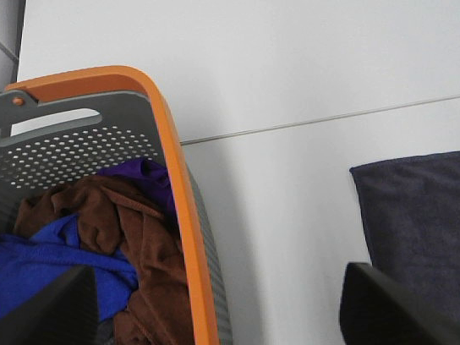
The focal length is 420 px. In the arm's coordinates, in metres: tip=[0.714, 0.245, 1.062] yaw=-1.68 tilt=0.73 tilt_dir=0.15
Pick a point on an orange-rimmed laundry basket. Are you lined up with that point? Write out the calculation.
Orange-rimmed laundry basket: pixel (176, 169)
Spot straight below the gripper: (281, 323)
Offset right in the image ≈ -0.060 m
Offset up in the image ≈ 0.100 m
Image right, in the arm's axes = (cos(yaw), sin(yaw)) = (cos(-1.68), sin(-1.68)) = (-0.109, -0.994)
Image up, in the arm's axes = (-sin(yaw), cos(yaw)) = (0.994, -0.109)
Move = offset right * image right + offset up * image up = -0.060 * (-0.109, -0.994) + 0.100 * (0.994, -0.109) = (0.106, 0.049) m
Goal = tip + move = (0.714, 0.245) + (0.106, 0.049) = (0.820, 0.294) m
Distance to move = sqrt(0.106^2 + 0.049^2) = 0.117 m
Lined up (within 0.02 m)? 0.117 >= 0.02, so no
